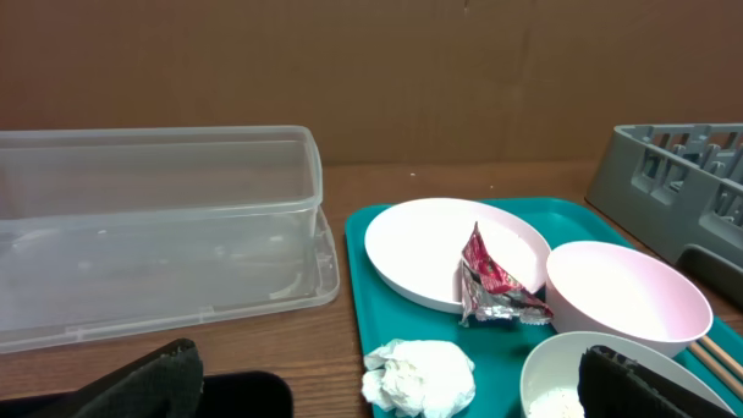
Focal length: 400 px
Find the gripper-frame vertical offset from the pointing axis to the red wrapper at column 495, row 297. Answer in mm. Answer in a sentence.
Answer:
For the arm to point straight at the red wrapper at column 495, row 297, its up/down shift in the gripper's frame is 109 millimetres down.
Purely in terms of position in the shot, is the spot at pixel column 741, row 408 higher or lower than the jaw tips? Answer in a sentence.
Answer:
In the shot, the spot at pixel column 741, row 408 appears lower than the jaw tips.
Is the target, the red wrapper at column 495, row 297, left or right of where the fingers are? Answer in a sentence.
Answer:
I'm going with right.
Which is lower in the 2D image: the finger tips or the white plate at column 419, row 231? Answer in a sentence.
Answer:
In the 2D image, the finger tips appear lower than the white plate at column 419, row 231.
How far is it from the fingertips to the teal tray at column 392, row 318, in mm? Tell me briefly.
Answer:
246 millimetres away.
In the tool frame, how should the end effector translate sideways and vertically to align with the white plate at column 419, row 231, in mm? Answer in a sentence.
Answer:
The in-plane displacement from the gripper axis to the white plate at column 419, row 231 amounts to 31 millimetres right and 136 millimetres down.
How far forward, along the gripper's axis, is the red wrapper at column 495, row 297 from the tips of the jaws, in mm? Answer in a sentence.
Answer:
It's 171 millimetres.
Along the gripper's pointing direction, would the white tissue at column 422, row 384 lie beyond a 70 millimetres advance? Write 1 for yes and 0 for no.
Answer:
1
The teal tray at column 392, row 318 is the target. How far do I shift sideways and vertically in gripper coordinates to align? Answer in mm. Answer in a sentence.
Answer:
To line the gripper up with the teal tray at column 392, row 318 in its own frame, it should move 1 millimetre right and 150 millimetres down.
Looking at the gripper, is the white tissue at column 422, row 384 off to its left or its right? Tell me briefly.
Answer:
Right, no doubt.
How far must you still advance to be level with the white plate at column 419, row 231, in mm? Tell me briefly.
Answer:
Roughly 329 millimetres ahead of the tips.
